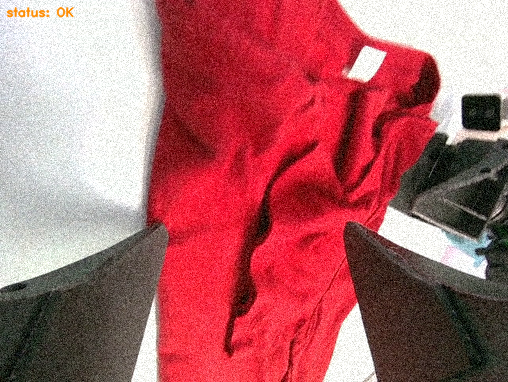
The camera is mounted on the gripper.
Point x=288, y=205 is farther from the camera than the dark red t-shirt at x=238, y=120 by 0.063 m.
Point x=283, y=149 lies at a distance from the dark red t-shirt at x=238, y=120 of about 0.055 m.
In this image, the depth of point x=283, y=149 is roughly 0.186 m.
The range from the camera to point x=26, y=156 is 0.105 m.
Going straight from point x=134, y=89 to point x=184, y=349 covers 0.154 m.
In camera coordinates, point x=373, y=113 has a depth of 0.228 m.
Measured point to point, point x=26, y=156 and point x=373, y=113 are 0.210 m apart.
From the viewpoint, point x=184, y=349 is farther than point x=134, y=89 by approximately 0.071 m.
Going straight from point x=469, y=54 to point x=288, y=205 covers 0.311 m.
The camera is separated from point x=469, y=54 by 0.348 m.
